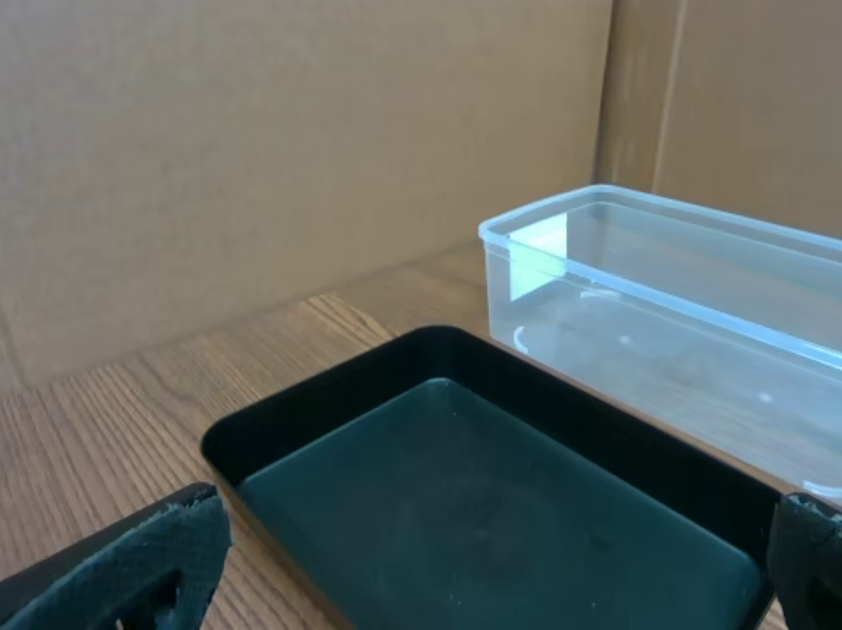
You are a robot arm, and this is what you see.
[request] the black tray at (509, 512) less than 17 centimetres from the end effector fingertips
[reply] Nope
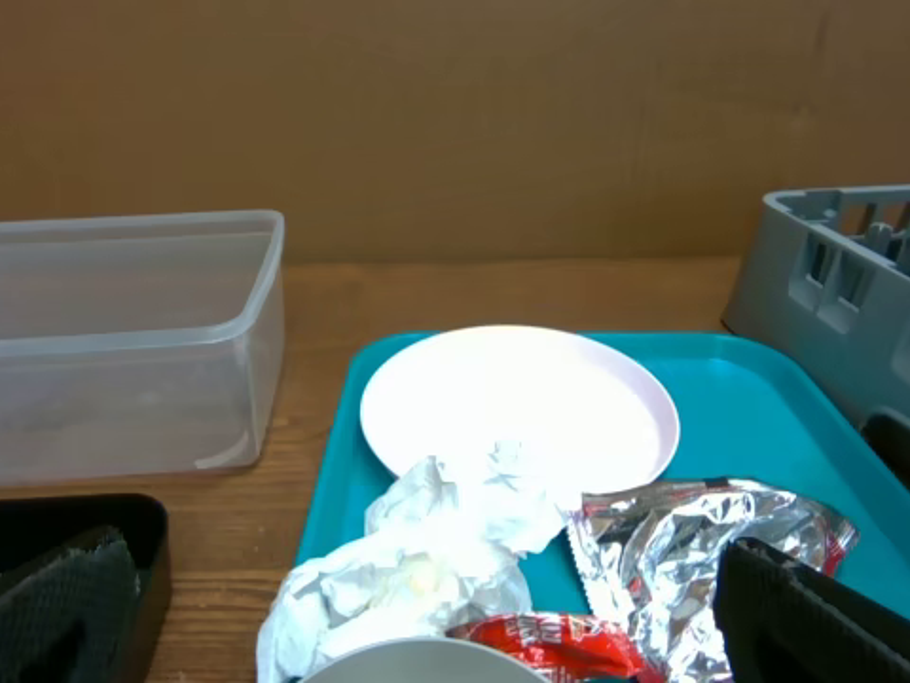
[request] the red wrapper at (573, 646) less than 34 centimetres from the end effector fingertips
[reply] Yep
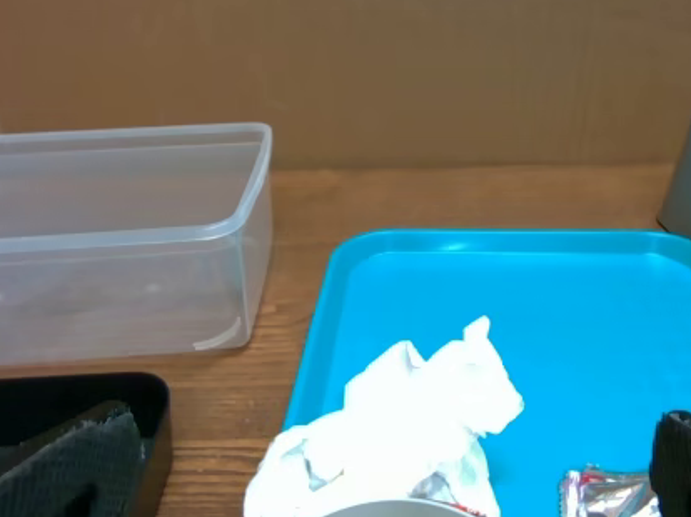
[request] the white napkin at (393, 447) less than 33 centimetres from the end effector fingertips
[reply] Yep
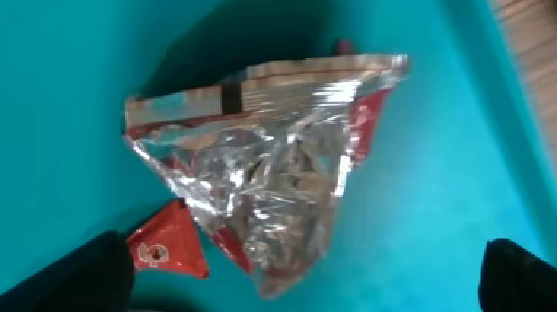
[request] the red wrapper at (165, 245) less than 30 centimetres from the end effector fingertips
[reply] Yep
